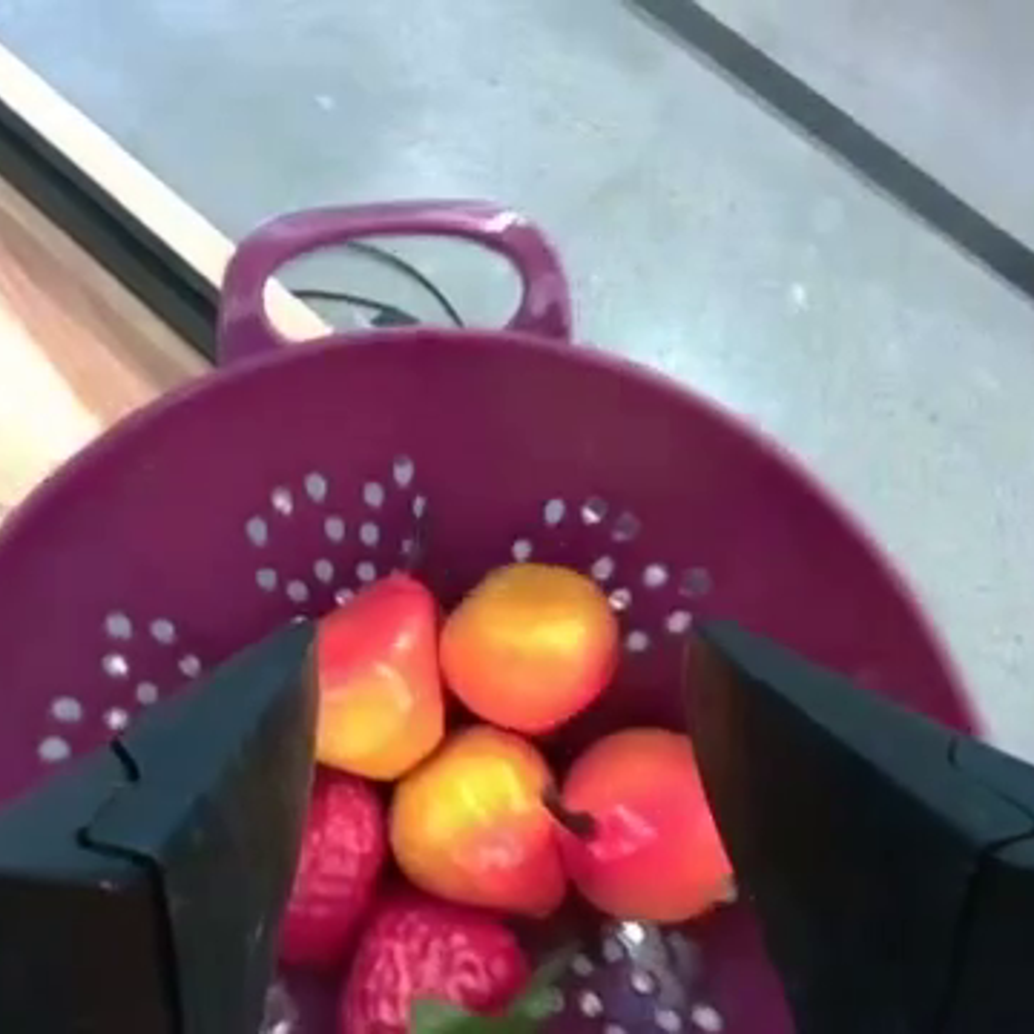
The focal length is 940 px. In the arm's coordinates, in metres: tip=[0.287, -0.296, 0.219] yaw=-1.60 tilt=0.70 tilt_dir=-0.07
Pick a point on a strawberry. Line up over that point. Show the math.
Strawberry: pixel (346, 837)
Spot straight below the gripper: (484, 727)
Offset right in the image: about -0.023 m
Offset up in the image: about -0.018 m
Image right, in the arm's axes = (cos(yaw), sin(yaw)) = (cos(-1.60), sin(-1.60)) = (-0.029, -1.000)
Image up, in the arm's axes = (-sin(yaw), cos(yaw)) = (1.000, -0.029)
Move = offset right * image right + offset up * image up = -0.023 * (-0.029, -1.000) + (-0.018) * (1.000, -0.029) = (-0.017, 0.024) m
Target = tip + move = (0.287, -0.296) + (-0.017, 0.024) = (0.270, -0.272) m
Length of the move = sqrt((-0.017)^2 + 0.024^2) = 0.029 m
Already lined up (within 0.02 m)? 0.029 >= 0.02, so no
